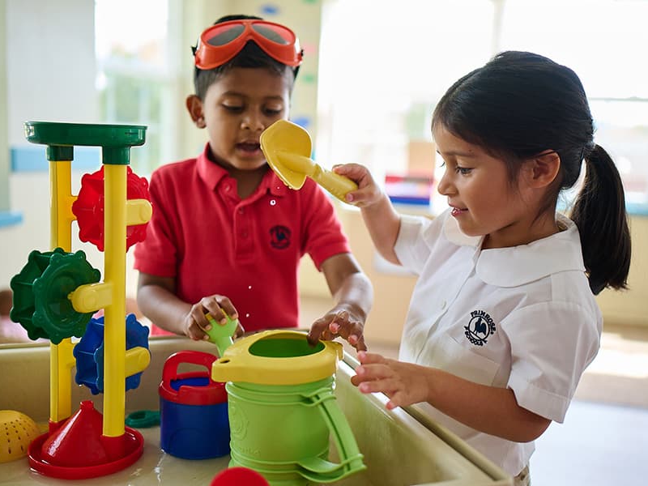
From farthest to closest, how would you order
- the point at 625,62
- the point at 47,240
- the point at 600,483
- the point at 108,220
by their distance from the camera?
the point at 625,62
the point at 47,240
the point at 600,483
the point at 108,220

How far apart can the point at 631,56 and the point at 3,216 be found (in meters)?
3.44

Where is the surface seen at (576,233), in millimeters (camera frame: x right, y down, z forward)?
(311, -11, 840)

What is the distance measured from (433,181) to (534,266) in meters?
2.63

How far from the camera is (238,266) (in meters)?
1.07

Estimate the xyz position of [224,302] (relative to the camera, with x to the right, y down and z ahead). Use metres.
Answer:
(-0.11, 0.07, 0.75)

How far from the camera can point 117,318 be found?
25.1 inches

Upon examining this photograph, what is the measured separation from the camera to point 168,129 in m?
3.66

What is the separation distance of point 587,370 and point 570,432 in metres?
0.72

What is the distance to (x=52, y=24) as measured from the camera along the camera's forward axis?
7.48 ft

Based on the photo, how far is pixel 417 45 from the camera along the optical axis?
4061 millimetres

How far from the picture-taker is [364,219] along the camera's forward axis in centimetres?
108

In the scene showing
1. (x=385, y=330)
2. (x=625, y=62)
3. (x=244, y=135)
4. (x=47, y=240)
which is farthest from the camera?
(x=625, y=62)

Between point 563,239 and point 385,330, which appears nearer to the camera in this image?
point 563,239

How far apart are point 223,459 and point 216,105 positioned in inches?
22.8

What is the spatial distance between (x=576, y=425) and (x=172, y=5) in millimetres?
2764

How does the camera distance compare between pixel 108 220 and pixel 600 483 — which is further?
pixel 600 483

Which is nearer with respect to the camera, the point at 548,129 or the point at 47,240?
the point at 548,129

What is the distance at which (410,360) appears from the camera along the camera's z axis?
36.4 inches

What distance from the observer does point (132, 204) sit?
0.64m

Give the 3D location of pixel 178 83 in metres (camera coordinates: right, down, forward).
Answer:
(-0.77, -0.84, 3.62)

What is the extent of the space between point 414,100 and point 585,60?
99cm

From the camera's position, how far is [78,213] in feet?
2.14
